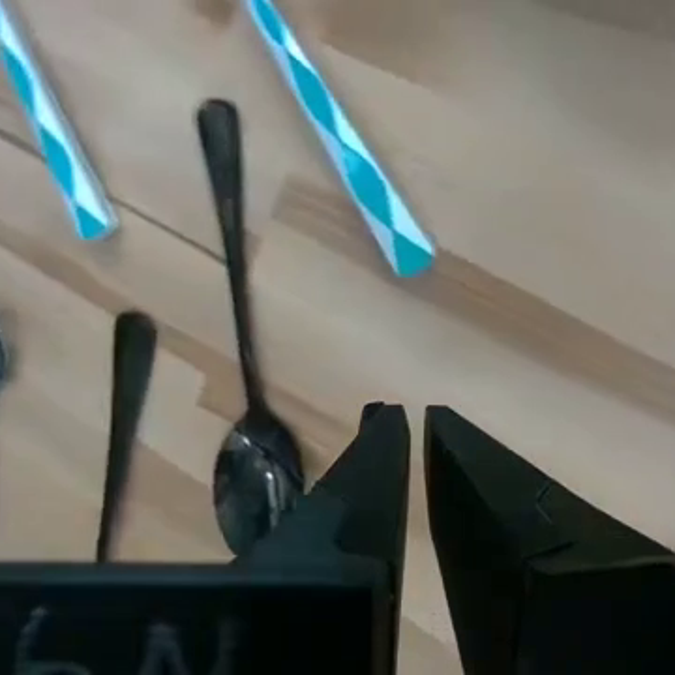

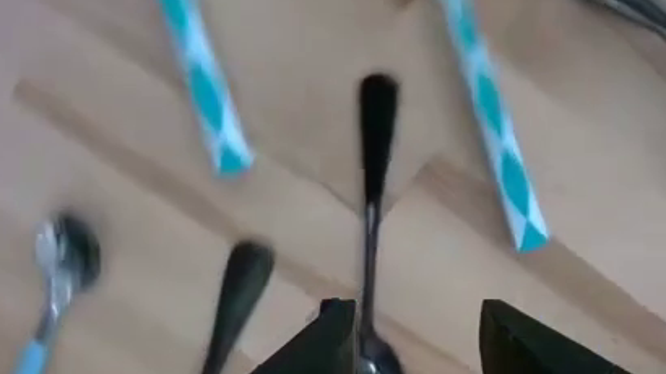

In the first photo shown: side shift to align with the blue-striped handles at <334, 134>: Left by 0.022 m
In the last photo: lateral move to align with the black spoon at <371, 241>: Left by 0.015 m
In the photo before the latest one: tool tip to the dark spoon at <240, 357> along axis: 0.122 m
